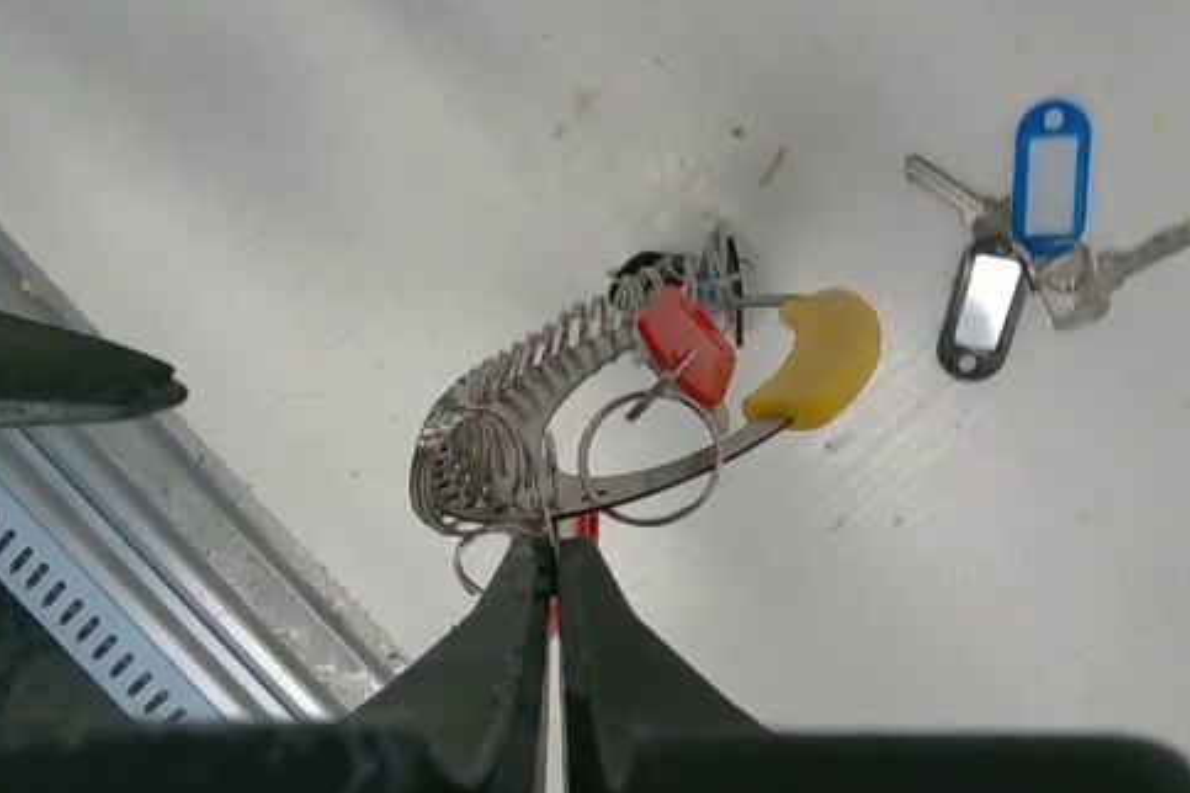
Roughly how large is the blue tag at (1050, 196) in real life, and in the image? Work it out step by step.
Real span ≈ 4.9 cm
Endpoints: (1047, 257), (1056, 100)
Span in the image = √((1056 − 1047)² + (257 − 100)²) = 157 px
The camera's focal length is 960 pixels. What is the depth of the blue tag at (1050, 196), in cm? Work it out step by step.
Depth = focal length × real span / span in the image = 960 × 4.9 / 157 = 30.0 cm
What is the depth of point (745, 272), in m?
0.329
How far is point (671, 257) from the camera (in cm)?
33.2
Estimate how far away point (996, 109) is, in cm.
30.4
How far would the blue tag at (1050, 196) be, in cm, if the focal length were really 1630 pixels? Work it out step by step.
Depth = focal length × real span / span in the image = 1630 × 4.9 / 157 = 50.9 cm
